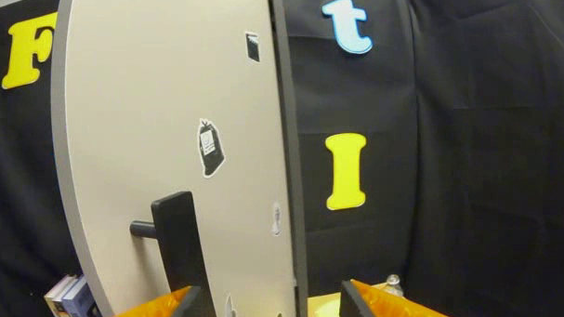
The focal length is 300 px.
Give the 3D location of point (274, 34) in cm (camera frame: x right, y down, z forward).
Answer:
(-1.0, -23.1, 45.6)

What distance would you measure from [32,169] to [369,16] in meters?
1.47

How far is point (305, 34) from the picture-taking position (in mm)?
1053

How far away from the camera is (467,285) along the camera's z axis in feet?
3.04

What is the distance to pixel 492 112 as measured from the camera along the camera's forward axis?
32.92 inches

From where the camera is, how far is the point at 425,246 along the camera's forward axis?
1158mm

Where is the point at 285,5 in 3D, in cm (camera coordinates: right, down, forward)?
(2.1, -66.5, 102.7)

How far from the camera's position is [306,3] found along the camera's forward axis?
3.437 ft

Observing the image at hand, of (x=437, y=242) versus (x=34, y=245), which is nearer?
(x=34, y=245)

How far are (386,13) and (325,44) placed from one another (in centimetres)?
37.6

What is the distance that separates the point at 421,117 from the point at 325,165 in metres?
0.48

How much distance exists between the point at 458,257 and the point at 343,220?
50.6 cm

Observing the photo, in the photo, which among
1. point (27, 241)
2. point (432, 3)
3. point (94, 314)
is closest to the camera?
point (94, 314)

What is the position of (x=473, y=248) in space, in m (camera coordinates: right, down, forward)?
(0.715, 0.379, 0.926)

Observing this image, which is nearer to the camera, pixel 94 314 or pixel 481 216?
pixel 94 314

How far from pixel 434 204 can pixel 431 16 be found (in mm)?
895

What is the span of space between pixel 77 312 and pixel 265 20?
803mm

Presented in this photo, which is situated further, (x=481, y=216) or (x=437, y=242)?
(x=437, y=242)

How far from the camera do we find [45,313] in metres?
0.79

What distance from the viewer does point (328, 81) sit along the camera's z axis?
1088mm

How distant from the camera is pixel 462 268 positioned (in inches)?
38.06

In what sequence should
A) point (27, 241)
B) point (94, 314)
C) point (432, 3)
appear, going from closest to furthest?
point (94, 314) < point (27, 241) < point (432, 3)

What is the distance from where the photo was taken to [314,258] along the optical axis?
44.38 inches
